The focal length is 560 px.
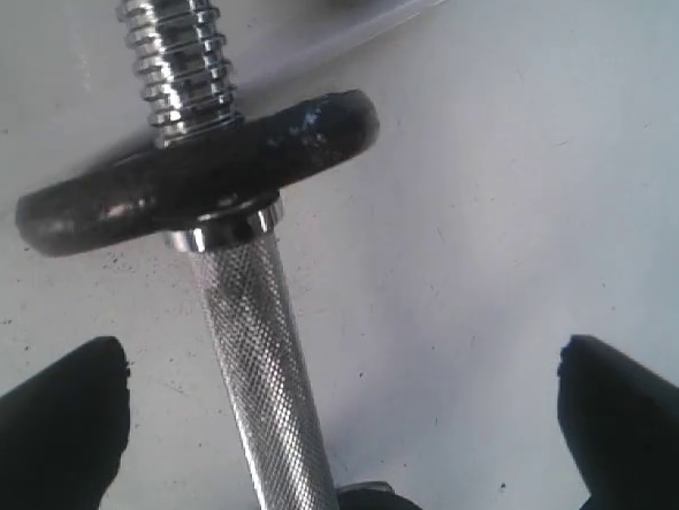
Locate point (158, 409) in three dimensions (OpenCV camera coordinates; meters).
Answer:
(-0.065, 0.055, 0.206)

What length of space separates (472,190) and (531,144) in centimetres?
4.4

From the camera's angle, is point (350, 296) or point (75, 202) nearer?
point (75, 202)

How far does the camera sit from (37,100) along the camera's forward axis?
0.555 ft

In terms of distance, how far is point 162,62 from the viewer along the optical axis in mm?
129

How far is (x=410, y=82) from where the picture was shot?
0.782 ft

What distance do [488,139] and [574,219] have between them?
3.15 inches

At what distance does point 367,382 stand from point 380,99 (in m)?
0.123

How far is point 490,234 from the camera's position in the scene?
27.9 centimetres

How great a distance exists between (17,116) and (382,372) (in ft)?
0.568

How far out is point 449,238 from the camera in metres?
0.265

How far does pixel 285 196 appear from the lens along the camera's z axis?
218 mm

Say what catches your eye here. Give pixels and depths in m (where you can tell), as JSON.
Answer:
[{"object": "disc", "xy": [203, 182], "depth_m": 0.107}, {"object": "knurled bar", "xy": [253, 367]}]

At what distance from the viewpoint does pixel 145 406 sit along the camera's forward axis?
0.203 meters

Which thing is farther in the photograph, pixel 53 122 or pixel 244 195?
pixel 53 122

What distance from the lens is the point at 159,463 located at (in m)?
0.210

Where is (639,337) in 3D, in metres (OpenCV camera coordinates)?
(0.187, 0.051, 0.361)

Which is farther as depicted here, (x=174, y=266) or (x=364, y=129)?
(x=174, y=266)
